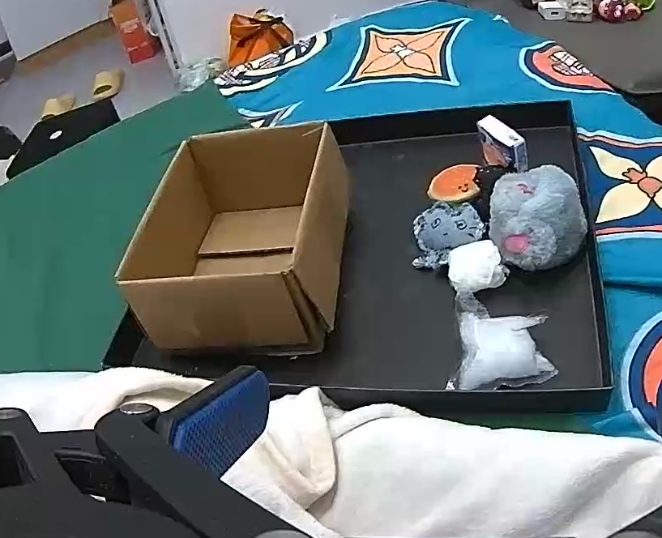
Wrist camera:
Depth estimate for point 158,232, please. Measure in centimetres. Around 51.5 cm.
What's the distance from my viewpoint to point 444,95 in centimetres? Around 70.1 cm.
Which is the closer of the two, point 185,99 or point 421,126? Point 421,126.
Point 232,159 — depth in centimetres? Around 57.8 cm.
